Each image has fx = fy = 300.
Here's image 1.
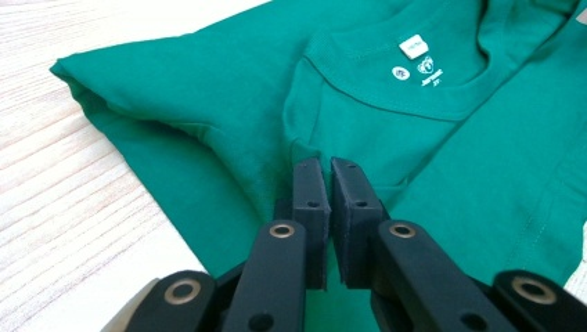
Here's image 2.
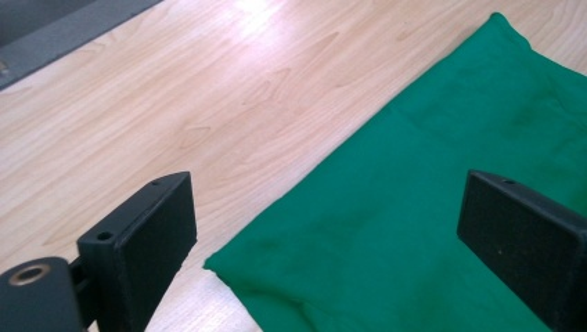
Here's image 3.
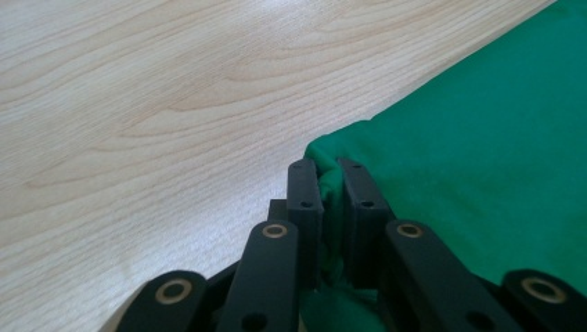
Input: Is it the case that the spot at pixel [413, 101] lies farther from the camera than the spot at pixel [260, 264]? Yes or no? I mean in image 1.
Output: yes
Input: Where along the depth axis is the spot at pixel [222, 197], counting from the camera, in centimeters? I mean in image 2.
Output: Close to 24.3 centimeters.
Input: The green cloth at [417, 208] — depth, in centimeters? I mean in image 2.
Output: The depth is 23.0 centimeters.
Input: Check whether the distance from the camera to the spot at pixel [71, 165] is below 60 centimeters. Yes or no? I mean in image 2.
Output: yes
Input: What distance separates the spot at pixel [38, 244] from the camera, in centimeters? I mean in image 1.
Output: 11.7 centimeters from the camera.
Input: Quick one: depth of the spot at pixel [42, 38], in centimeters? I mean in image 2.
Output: It's 36.3 centimeters away.
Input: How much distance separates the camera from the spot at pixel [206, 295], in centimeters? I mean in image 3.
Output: Roughly 6.1 centimeters.
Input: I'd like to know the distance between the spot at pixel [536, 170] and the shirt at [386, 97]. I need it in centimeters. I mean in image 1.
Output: 9.7 centimeters or so.
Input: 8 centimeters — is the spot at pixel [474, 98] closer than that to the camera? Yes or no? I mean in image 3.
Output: no
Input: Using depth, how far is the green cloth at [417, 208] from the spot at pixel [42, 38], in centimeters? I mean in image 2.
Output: About 46.2 centimeters.
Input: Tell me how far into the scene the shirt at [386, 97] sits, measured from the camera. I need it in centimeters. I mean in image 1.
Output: Around 17.7 centimeters.
